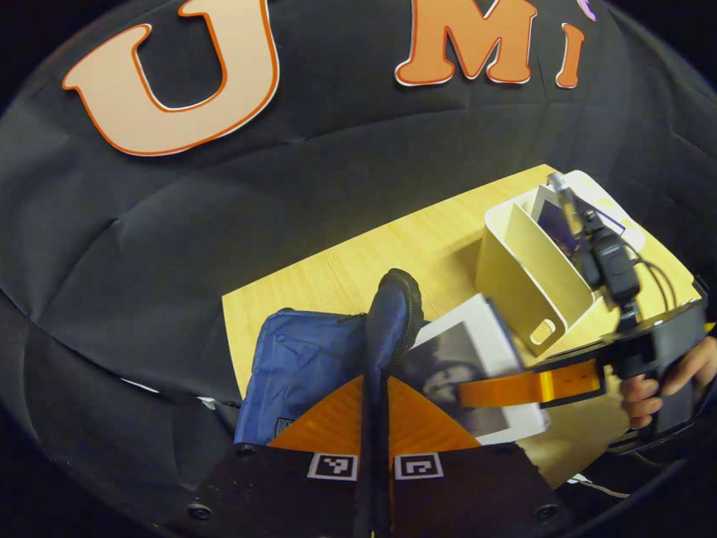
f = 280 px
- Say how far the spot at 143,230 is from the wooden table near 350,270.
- About 464 millimeters.
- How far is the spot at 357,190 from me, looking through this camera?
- About 552 millimeters.
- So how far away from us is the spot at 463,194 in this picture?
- About 740 millimeters.
